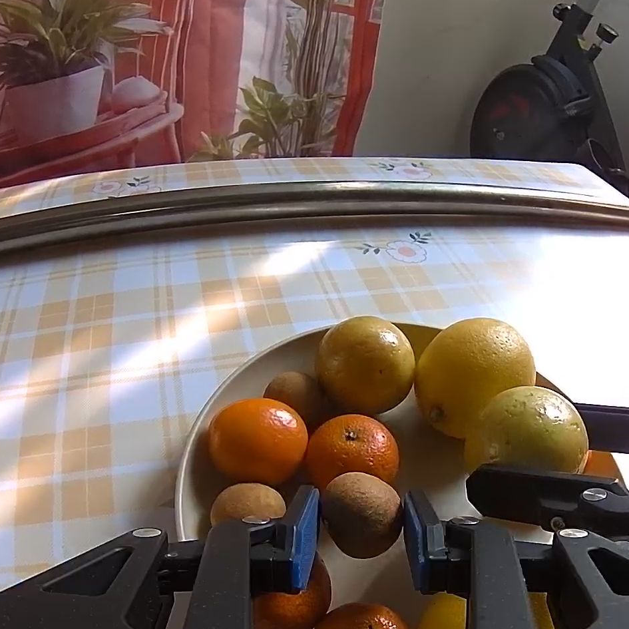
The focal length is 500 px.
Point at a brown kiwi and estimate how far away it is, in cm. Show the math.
Position in the image: (363, 523)
Endpoints: (361, 472), (361, 559)
Size in the image = 559 - 472 = 87 px
True size ≈ 2.7 cm
Depth = focal length × true size / size in the image = 500 × 2.7 / 87 = 15.5 cm
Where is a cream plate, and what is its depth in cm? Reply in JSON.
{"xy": [189, 463], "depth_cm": 18.4}
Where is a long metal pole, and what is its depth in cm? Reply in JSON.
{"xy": [302, 200], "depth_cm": 35.3}
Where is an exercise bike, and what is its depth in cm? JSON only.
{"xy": [568, 104], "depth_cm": 99.8}
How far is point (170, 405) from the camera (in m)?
0.231
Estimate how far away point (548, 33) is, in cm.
123.1
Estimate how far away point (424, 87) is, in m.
1.316
